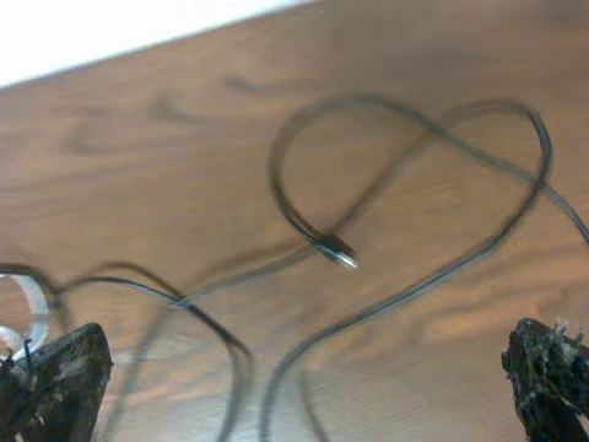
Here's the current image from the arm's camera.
distance pixel (x=0, y=199) and pixel (x=556, y=127)
Report lengths in centimetres. Roughly is fine. Return JSON.
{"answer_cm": 55}
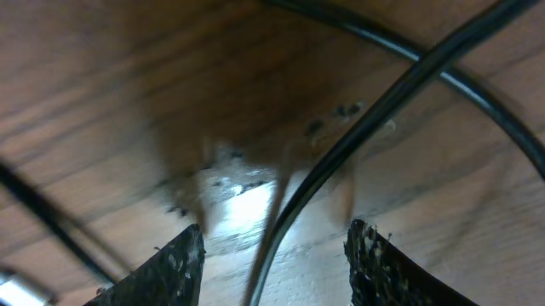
distance pixel (x=322, y=61) and pixel (x=42, y=104)
Report lengths in centimetres. Roughly is fine. Return JSON.
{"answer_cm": 8}
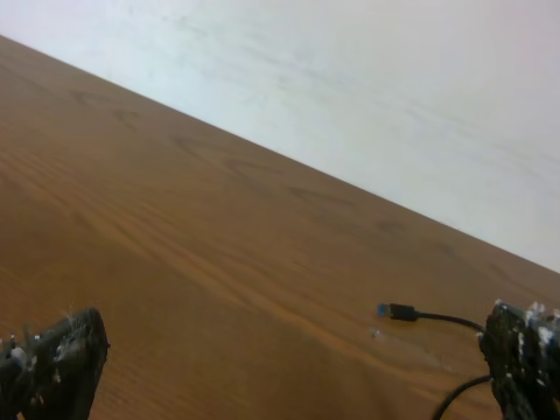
distance pixel (x=190, y=343) and pixel (x=0, y=345)
Report lengths in centimetres. Roughly is fine. Return JSON.
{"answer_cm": 12}
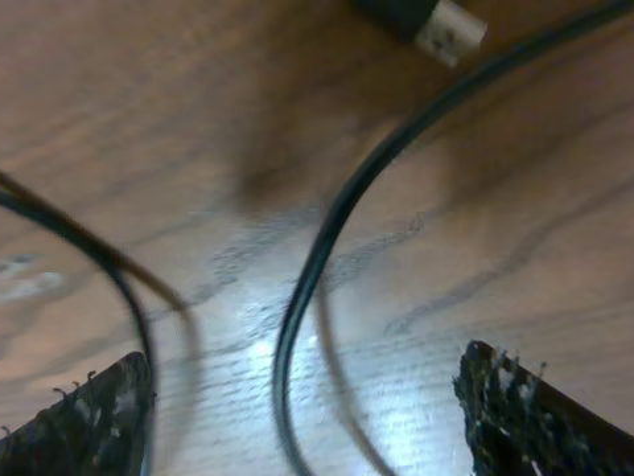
distance pixel (x=371, y=255) and pixel (x=61, y=282)
Report lengths in centimetres. Roughly is fine. Return JSON.
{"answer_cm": 11}
